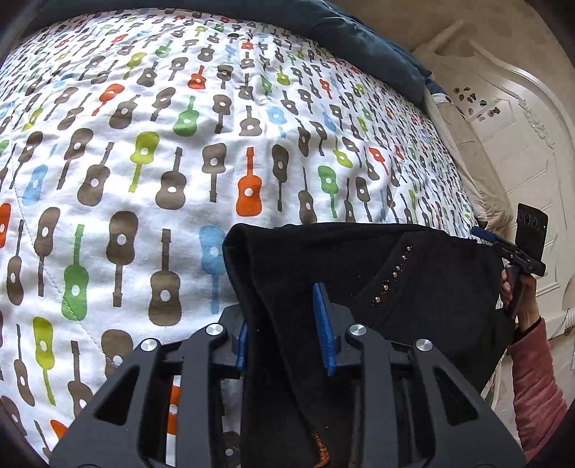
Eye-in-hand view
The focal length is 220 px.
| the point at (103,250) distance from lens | 83 millimeters |
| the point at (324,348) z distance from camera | 75 millimeters |
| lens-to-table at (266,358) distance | not found |
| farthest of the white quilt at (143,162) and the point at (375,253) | the point at (375,253) |
